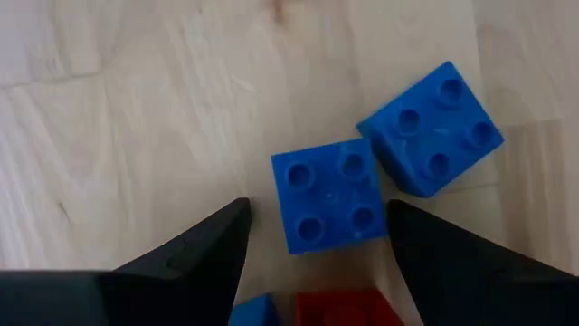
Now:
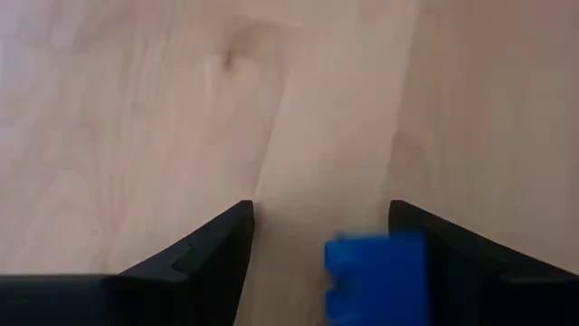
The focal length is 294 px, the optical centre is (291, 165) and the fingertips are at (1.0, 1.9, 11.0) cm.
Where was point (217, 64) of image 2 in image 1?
[269, 19]
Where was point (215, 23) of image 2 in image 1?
out of view
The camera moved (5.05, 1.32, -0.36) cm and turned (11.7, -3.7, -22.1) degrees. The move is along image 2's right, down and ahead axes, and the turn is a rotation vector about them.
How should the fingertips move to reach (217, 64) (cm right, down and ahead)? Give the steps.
Same point in image 1: (269, 19)
Lens distortion: small
Corrected for the turn = (269, 19) rotated by (-11.7, 3.7, 22.1) degrees = (330, 92)
Disparity in x = 330 - 217 = 113 px
Pixels from centre = 330 - 291 = 39 px
Depth = (focal length · move right - pixels from centre · move ahead) / disparity = (294 · 5.05 - 39 · (-0.36)) / 113 = (1484.7 - (-14.04)) / 113 = 1498.74 / 113 = 13.3 cm
Right of the camera = (x - centre x) · depth / focal length = (217 - 291) · 13.3 / 294 = -3.3 cm
Down from the camera = (y - centre y) · depth / focal length = (64 - 165) · 13.3 / 294 = -4.6 cm
Offset = (right, down, depth) - fingertips = (-3.3, -4.6, 13.3) - (1.0, 1.9, 11.0) = (-4.3, -6.5, 2.3) cm
Between the fingers? no
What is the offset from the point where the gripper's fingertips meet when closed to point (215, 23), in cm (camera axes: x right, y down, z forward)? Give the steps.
Same point in image 1: out of view, so can't triangulate
Depth by eye ≈ 13.8 cm
Right of the camera = (x - centre x) · depth / focal length = (215 - 291) · 13.8 / 294 = -3.6 cm
Down from the camera = (y - centre y) · depth / focal length = (23 - 165) · 13.8 / 294 = -6.7 cm
Offset = (right, down, depth) - fingertips = (-3.6, -6.7, 13.8) - (1.0, 1.9, 11.0) = (-4.6, -8.6, 2.8) cm
Between the fingers? no
